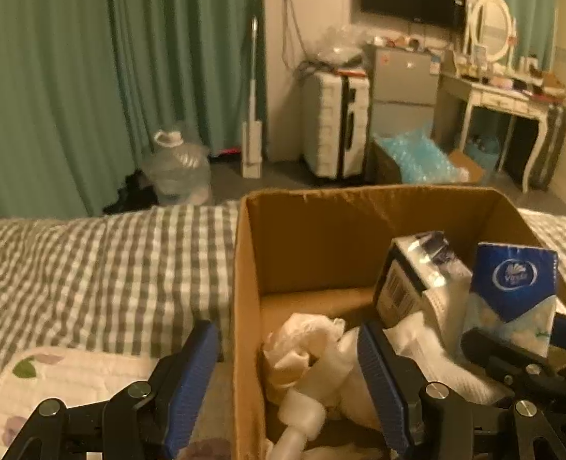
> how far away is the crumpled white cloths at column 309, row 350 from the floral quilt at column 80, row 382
7.5 inches.
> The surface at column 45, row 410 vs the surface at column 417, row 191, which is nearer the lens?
The surface at column 45, row 410.
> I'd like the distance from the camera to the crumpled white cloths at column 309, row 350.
6.9 inches.
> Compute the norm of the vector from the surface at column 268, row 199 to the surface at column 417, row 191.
4.4 inches.
